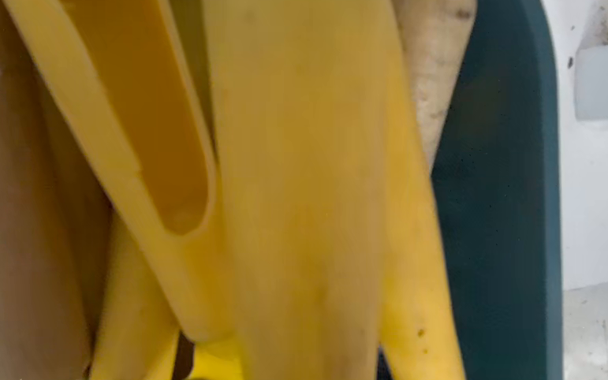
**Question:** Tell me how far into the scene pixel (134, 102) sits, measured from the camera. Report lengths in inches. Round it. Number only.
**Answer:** 4

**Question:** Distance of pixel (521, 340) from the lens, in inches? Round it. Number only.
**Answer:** 6

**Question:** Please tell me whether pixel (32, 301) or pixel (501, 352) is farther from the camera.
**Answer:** pixel (501, 352)

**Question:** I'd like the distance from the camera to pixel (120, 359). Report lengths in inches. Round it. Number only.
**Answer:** 4

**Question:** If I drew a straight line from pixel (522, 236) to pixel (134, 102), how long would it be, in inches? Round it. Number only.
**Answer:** 4

